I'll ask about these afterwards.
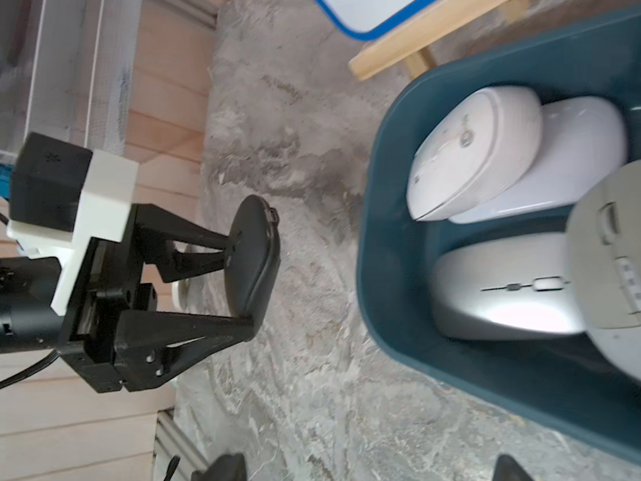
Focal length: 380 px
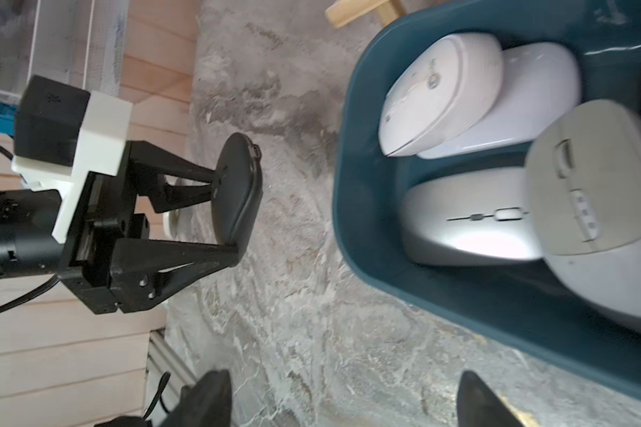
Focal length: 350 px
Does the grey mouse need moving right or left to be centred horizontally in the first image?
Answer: left
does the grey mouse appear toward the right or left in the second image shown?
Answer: right
